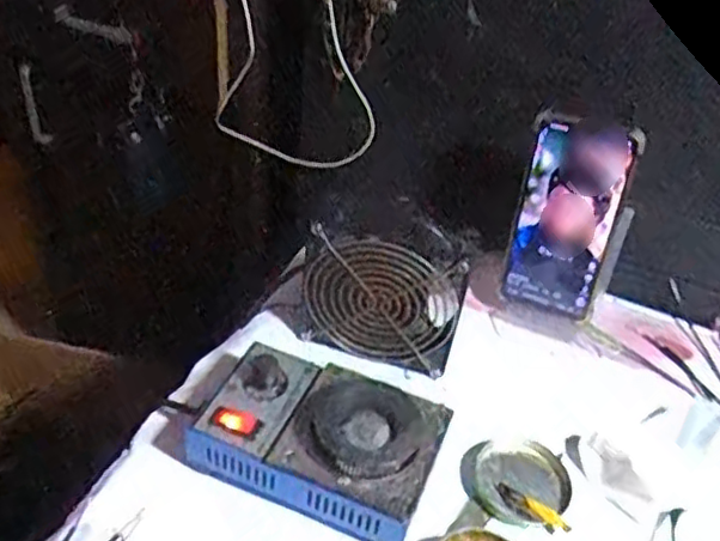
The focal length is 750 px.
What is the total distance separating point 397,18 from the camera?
2.071ft

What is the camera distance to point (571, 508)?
19.50 inches

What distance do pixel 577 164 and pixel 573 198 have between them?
0.086ft

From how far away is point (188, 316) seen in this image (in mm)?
973

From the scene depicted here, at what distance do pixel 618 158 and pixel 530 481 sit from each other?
0.241m

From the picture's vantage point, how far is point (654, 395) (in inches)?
22.70

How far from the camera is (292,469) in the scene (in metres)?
0.456

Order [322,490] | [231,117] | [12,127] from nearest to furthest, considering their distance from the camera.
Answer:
[322,490] < [231,117] < [12,127]

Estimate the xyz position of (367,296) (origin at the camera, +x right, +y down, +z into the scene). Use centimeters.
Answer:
(0.6, 1.9, 55.5)

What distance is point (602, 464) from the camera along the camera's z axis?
52.0cm

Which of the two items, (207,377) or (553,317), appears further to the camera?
(553,317)

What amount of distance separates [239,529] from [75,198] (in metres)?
0.532

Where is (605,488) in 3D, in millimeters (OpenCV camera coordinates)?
(166, 148, 510)

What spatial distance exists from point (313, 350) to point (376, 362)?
5.1 cm

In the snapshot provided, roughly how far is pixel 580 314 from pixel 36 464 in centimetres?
80.3

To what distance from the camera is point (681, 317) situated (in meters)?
0.666

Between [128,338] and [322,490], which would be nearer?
[322,490]

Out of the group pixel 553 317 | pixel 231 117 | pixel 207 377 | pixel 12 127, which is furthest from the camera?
pixel 12 127

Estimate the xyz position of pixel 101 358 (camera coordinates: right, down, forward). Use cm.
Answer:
(-33.4, 11.4, 97.5)

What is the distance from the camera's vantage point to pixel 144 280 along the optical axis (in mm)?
936

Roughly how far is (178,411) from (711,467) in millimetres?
375

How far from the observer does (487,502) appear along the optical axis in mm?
500
